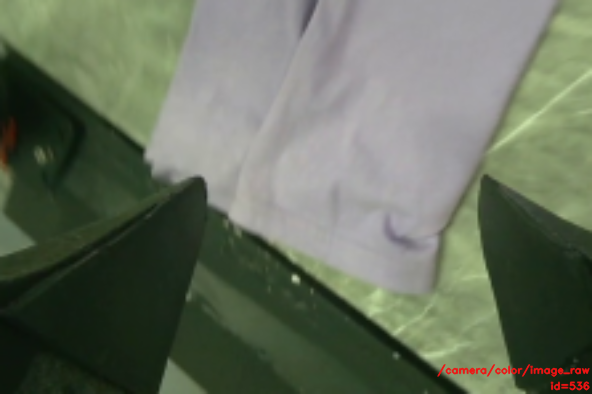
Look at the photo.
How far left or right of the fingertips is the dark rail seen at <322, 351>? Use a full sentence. In the left-right direction, the dark rail seen at <322, 351> is displaced from the claw by 1.6 cm left.
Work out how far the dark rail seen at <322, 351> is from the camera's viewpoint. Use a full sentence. Measured from the camera, the dark rail seen at <322, 351> is 30.2 cm away.
